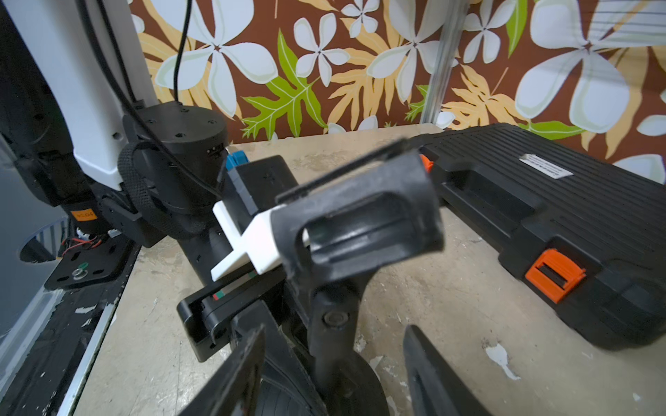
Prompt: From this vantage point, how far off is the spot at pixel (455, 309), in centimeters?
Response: 26.8 centimeters

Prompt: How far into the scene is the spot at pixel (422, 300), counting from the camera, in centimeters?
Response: 27.6 centimeters

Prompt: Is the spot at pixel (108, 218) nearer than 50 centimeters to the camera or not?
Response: Yes

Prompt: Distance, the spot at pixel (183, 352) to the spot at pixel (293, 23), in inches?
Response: 23.8 inches

